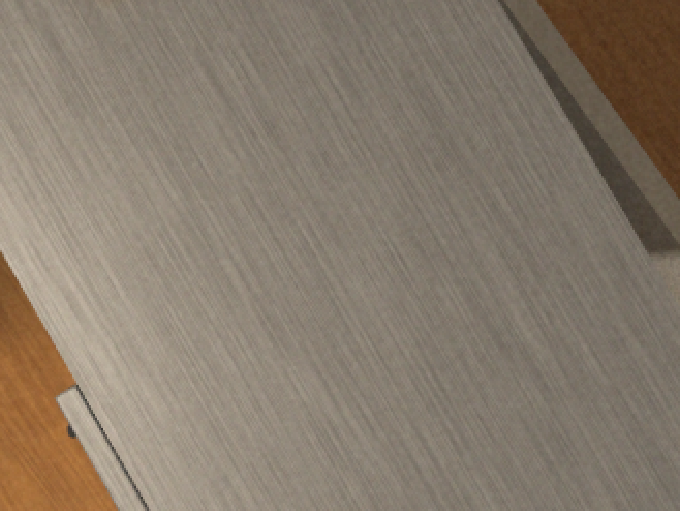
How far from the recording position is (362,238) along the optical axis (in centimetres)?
81.6

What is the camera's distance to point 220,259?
31.95 inches

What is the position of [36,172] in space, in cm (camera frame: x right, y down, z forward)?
(-16.9, -4.6, 80.6)

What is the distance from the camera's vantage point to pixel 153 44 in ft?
2.65

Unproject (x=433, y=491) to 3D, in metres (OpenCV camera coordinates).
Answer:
(0.051, 0.130, 0.818)

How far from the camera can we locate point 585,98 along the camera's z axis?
3.678ft

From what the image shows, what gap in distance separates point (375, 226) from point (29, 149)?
0.20 metres

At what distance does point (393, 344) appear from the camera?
2.680 feet

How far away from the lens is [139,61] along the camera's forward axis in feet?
2.65

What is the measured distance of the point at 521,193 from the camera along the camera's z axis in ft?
2.69

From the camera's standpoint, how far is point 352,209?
81.5 cm

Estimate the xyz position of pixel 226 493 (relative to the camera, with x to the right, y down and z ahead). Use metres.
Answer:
(-0.063, 0.131, 0.812)

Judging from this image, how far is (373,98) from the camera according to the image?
81.6 centimetres
